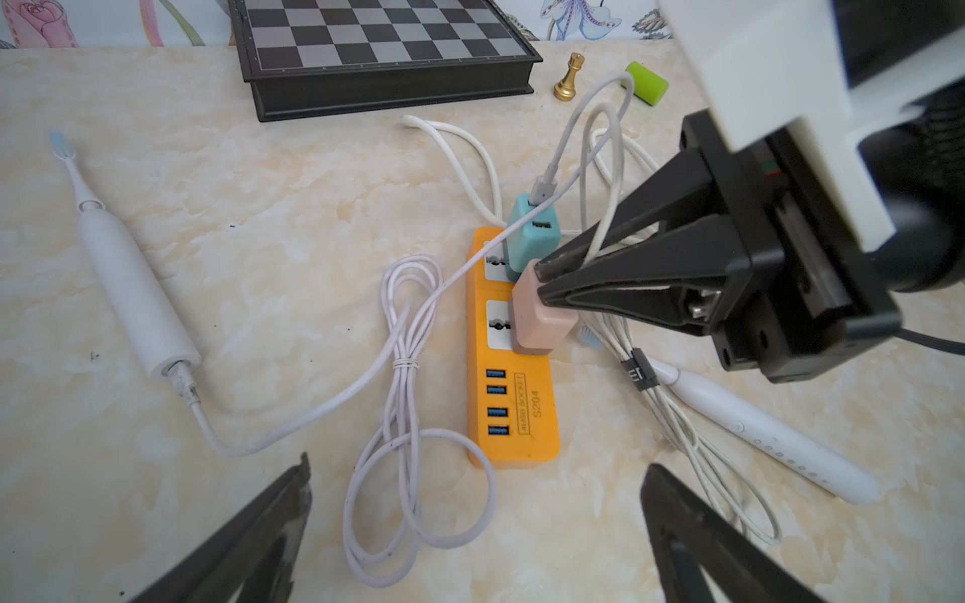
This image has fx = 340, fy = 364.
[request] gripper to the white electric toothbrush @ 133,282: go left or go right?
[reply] left
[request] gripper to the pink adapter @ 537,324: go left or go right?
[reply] right
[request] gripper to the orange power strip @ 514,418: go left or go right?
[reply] right
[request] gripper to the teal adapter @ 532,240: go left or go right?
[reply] right
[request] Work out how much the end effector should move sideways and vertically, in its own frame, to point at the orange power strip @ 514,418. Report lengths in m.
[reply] 0.021 m to the right / 0.059 m down
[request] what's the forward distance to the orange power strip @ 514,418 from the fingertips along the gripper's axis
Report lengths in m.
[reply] 0.080 m
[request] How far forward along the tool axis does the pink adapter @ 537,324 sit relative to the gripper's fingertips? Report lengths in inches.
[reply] 3.7 in
